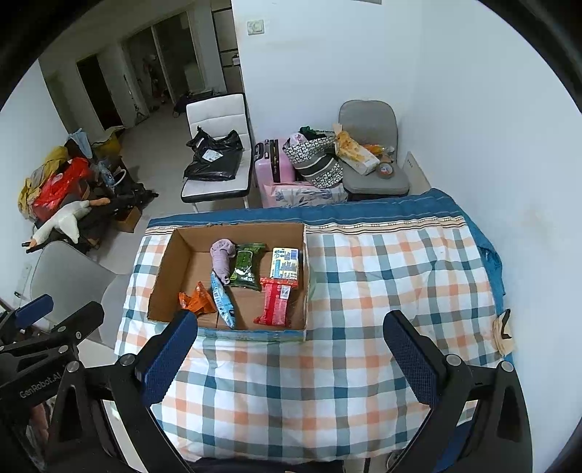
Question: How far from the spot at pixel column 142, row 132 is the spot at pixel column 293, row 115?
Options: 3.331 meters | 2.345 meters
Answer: 3.331 meters

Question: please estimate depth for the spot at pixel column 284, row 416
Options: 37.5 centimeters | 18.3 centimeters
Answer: 37.5 centimeters

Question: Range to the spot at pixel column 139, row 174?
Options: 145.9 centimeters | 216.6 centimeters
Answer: 216.6 centimeters

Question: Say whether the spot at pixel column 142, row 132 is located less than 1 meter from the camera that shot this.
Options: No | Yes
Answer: No

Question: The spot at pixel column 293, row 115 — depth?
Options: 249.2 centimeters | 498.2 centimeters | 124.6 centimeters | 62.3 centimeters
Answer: 124.6 centimeters

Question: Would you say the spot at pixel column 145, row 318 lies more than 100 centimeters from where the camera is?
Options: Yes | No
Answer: No

